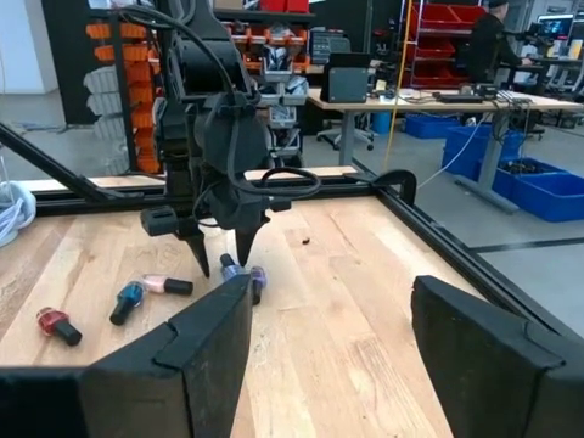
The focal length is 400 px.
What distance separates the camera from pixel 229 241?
58.4 cm

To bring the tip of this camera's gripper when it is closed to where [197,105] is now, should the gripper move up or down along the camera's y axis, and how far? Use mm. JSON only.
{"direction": "up", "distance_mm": 137}

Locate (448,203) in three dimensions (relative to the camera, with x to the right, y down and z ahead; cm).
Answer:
(115.1, -11.2, 290.0)

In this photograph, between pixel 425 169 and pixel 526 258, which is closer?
pixel 526 258

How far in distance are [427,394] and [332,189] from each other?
1.500 feet

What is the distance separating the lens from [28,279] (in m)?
0.48

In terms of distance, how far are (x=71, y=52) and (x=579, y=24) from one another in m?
5.76

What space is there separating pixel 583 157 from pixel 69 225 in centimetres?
493.0

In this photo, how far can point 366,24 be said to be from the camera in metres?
4.36

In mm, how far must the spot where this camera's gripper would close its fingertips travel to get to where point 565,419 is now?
62

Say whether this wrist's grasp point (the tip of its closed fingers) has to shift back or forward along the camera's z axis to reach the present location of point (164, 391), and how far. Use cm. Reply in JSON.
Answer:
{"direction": "back", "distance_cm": 5.7}

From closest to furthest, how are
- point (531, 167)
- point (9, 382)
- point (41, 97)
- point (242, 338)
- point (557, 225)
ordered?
point (9, 382)
point (242, 338)
point (557, 225)
point (531, 167)
point (41, 97)

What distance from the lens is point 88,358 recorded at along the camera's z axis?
36.9 centimetres

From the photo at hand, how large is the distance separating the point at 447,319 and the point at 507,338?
0.02 m

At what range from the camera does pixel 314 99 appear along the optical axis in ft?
7.42

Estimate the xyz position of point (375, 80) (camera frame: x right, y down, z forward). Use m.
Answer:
(0.544, -0.902, 2.576)

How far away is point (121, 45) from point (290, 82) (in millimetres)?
990

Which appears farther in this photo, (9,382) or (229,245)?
(229,245)

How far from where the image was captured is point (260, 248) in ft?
1.86

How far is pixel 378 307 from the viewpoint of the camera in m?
0.45

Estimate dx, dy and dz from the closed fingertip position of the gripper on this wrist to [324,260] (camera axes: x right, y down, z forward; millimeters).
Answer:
(34, 39, 434)

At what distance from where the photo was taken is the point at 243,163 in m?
0.40

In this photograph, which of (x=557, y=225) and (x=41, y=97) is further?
(x=41, y=97)

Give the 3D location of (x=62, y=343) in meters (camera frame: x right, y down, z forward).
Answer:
(-0.227, 0.123, 0.386)

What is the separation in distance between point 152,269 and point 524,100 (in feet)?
9.19

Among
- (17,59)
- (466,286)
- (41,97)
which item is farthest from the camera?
(41,97)

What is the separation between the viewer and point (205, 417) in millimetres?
68
